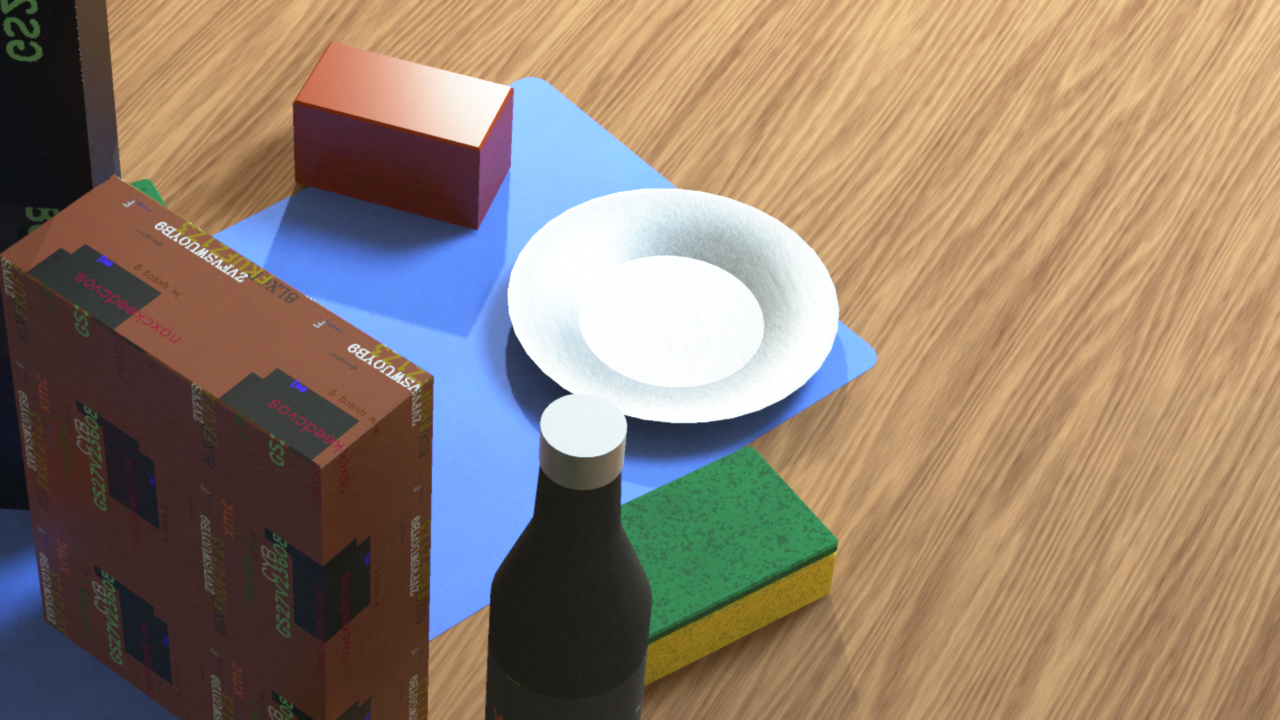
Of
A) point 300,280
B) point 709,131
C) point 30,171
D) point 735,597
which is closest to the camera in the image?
point 30,171

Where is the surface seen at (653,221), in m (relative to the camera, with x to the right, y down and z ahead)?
(0.006, -0.067, 1.415)

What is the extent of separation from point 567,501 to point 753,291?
385 millimetres

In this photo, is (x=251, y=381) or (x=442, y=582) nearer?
(x=251, y=381)

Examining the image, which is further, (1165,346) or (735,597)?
(1165,346)

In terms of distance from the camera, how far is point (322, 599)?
1.072 metres

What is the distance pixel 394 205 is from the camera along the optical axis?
142.3cm

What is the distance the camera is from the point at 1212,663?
1.262 metres

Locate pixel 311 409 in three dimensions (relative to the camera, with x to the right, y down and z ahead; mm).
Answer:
(-116, 17, 1040)

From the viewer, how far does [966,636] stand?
4.146 ft

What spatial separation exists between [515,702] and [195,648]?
0.145 metres

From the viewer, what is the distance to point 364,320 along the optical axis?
137.3cm

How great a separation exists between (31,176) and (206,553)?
0.535 feet

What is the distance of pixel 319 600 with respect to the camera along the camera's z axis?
3.524 feet

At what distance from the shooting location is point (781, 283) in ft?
4.568

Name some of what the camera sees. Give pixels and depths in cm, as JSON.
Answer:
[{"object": "plate", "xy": [673, 305], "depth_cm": 138.7}, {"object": "bottle", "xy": [571, 583], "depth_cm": 105.2}]

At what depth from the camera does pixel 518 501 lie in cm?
130.1

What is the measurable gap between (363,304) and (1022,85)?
375 mm
